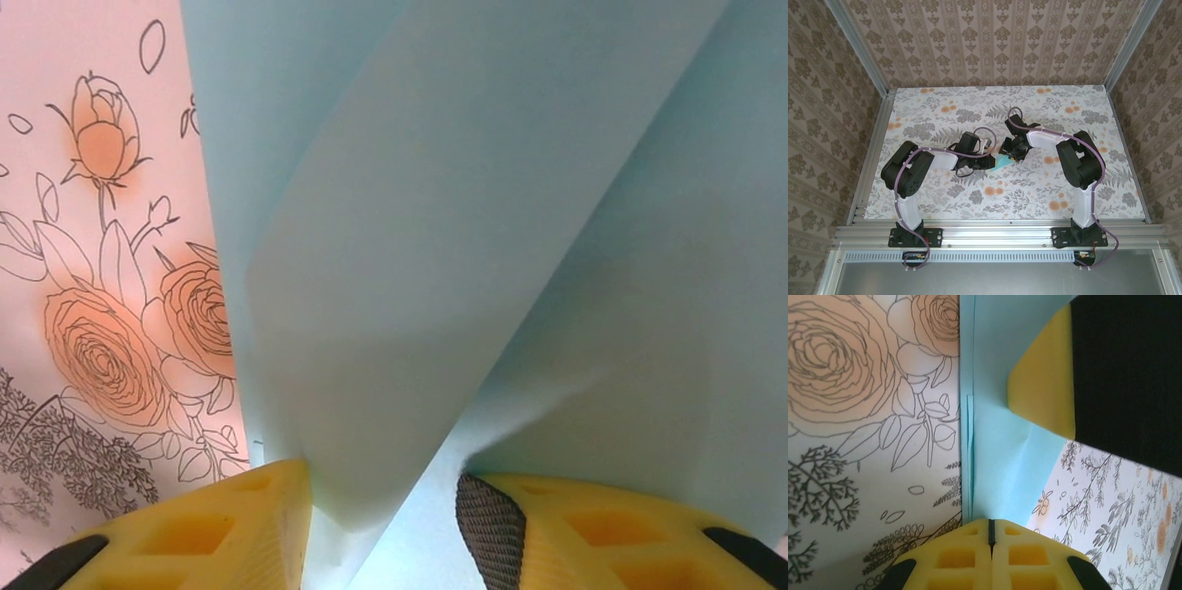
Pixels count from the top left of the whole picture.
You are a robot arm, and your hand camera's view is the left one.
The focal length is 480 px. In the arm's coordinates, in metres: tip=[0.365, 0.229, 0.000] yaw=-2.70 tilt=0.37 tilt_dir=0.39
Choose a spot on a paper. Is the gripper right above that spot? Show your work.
Paper: pixel (469, 222)
Where the gripper would land: (403, 477)
Error right in the picture ≈ 0.011 m
Error up in the picture ≈ 0.052 m
Picture right, in the arm's axes = (cos(yaw), sin(yaw)) = (cos(-2.70), sin(-2.70)) = (-0.904, -0.427)
Picture up, in the arm's axes = (-sin(yaw), cos(yaw)) = (0.427, -0.904)
Move = error right * picture right + error up * picture up = 0.011 * (-0.904, -0.427) + 0.052 * (0.427, -0.904) = (0.012, -0.052) m
New position = tip + move = (0.365, 0.229) + (0.012, -0.052) = (0.377, 0.177) m
Distance to move = sqrt(0.012^2 + (-0.052)^2) = 0.053 m
Lined up (within 0.02 m)? 0.053 >= 0.02, so no
